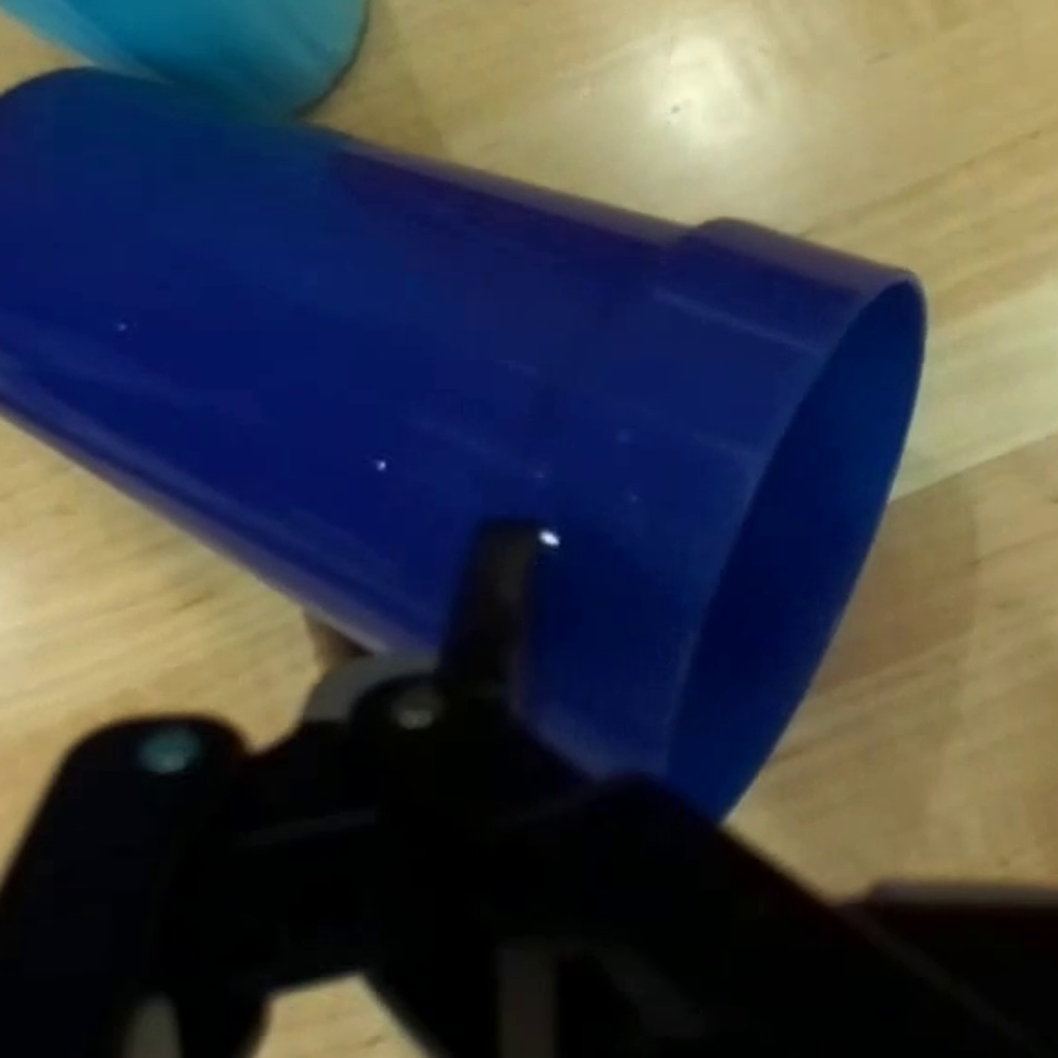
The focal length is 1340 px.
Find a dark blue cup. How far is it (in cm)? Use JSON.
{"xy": [371, 348], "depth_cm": 17.7}
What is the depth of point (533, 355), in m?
0.17
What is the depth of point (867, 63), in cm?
26.3
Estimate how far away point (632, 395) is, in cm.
16.1
